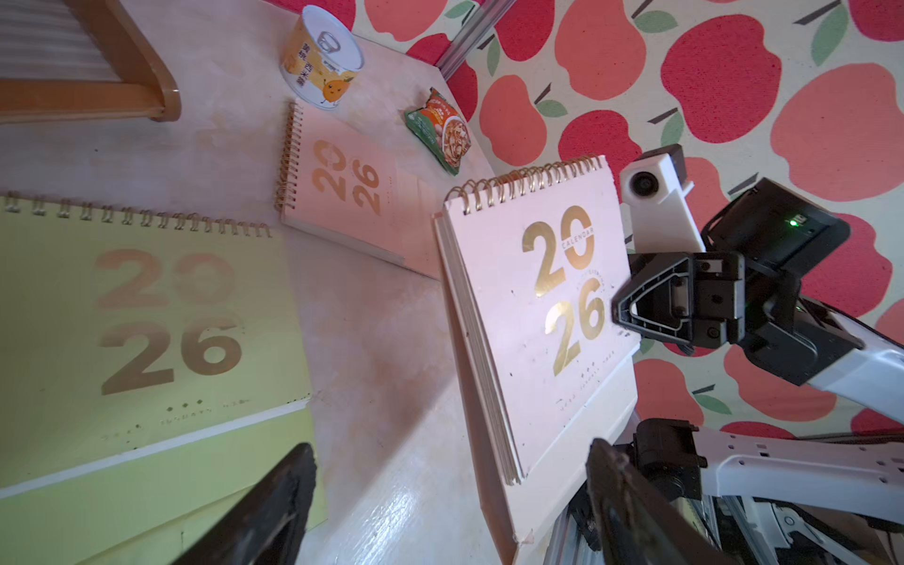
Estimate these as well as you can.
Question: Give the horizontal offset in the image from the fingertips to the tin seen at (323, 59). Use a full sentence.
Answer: The left/right gap between the gripper fingers and the tin seen at (323, 59) measures 5.1 inches to the left.

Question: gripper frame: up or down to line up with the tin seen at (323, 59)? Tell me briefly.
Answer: Go up.

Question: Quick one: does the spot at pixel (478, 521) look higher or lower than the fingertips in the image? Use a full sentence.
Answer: The spot at pixel (478, 521) is lower in the image.

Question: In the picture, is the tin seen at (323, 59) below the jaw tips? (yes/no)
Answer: No.

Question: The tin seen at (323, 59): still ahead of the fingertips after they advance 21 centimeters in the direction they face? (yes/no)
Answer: Yes.

